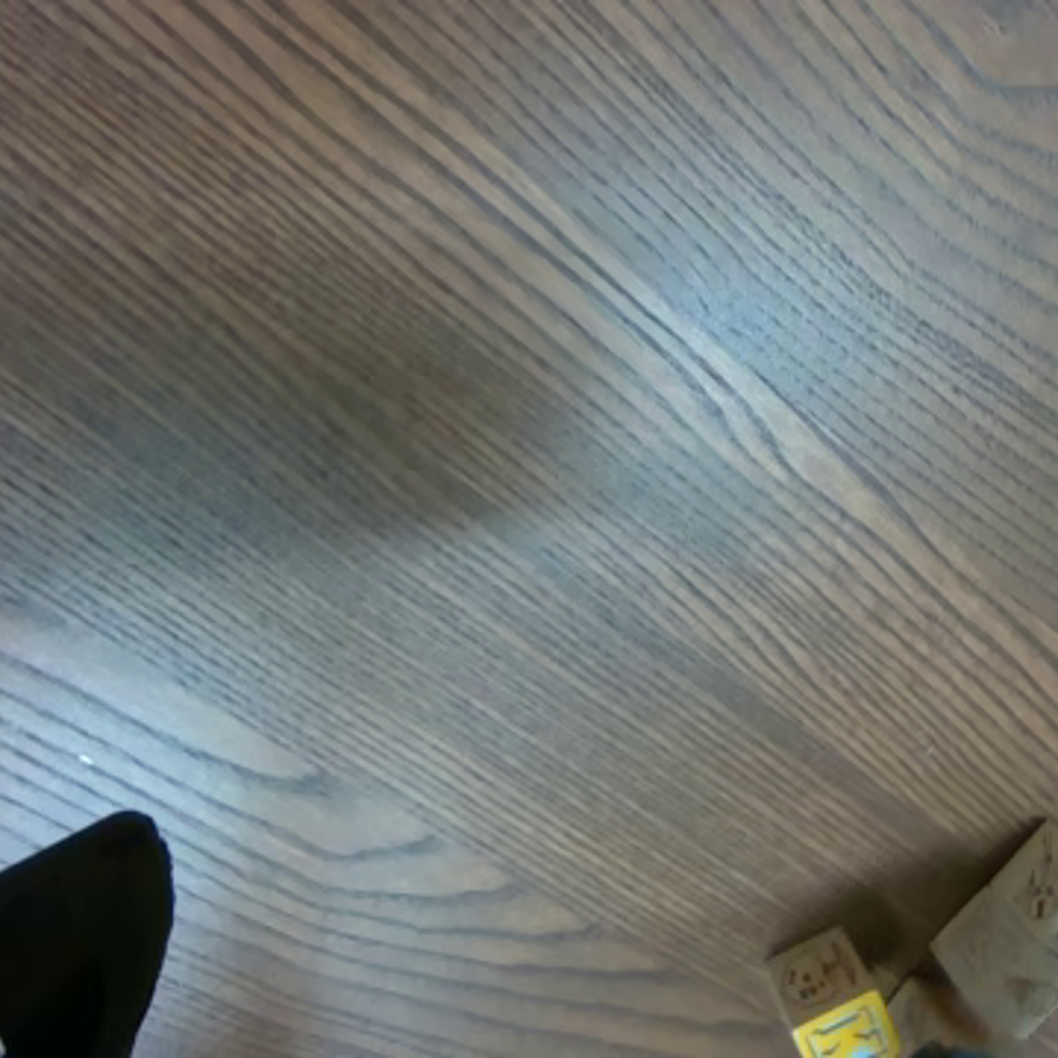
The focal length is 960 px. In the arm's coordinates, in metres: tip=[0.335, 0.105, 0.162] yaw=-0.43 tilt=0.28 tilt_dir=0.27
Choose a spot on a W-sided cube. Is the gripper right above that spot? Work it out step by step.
W-sided cube: at (1053, 912)
Where the gripper would land: (519, 484)
Gap right in the image ≈ 0.162 m
Gap up in the image ≈ -0.139 m
Image right, in the arm's axes = (cos(yaw), sin(yaw)) = (cos(-0.43), sin(-0.43)) = (0.909, -0.417)
Image up, in the arm's axes = (-sin(yaw), cos(yaw)) = (0.417, 0.909)
Move = gap right × image right + gap up × image up = 0.162 × (0.909, -0.417) + (-0.139) × (0.417, 0.909) = (0.089, -0.194) m
Target = tip + move = (0.335, 0.105) + (0.089, -0.194) = (0.424, -0.089) m
Distance to move = √(0.089² + (-0.194)²) = 0.213 m
Lined up (within 0.02 m)? 0.213 ≥ 0.02, so no
